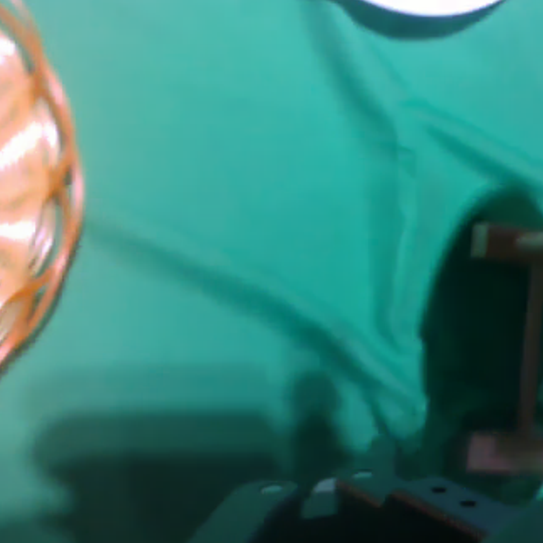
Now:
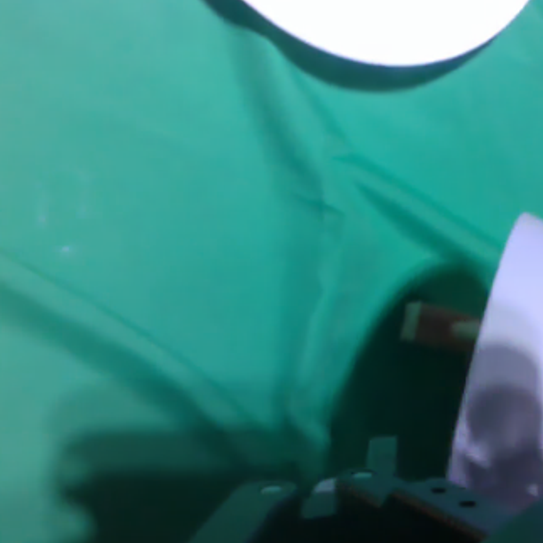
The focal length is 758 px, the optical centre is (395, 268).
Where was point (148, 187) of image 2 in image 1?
[250, 146]
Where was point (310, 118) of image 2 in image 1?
[376, 71]
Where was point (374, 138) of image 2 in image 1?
[430, 82]
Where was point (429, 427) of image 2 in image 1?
[503, 329]
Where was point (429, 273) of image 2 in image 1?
[489, 196]
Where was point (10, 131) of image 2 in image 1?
[132, 110]
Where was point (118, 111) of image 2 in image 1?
[217, 83]
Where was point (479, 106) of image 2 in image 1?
[517, 43]
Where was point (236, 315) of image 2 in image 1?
[335, 249]
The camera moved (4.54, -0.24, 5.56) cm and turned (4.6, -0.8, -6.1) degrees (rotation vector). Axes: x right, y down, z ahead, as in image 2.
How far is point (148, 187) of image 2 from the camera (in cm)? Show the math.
In image 1: (250, 146)
Lens distortion: small
With the camera's turn undone = (250, 146) rotated by (-4.6, 0.8, 6.1) degrees = (273, 194)
Disparity in x = 273 - 148 = 125 px
Pixels from centre = 273 - 395 = -122 px
Depth = (focal length * move right - pixels from centre * move ahead) / disparity = (758 * 4.54 - (-122) * 5.56) / 125 = (3441.32 - (-678.32)) / 125 = 4119.64 / 125 = 33.0 cm
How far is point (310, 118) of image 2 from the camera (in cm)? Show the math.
In image 1: (376, 71)
Lens distortion: small
With the camera's turn undone = (376, 71) rotated by (-4.6, 0.8, 6.1) degrees = (404, 134)
Disparity in x = 404 - 310 = 94 px
Pixels from centre = 404 - 395 = 9 px
Depth = (focal length * move right - pixels from centre * move ahead) / disparity = (758 * 4.54 - 9 * 5.56) / 94 = (3441.32 - 50.04) / 94 = 3391.28 / 94 = 36.1 cm
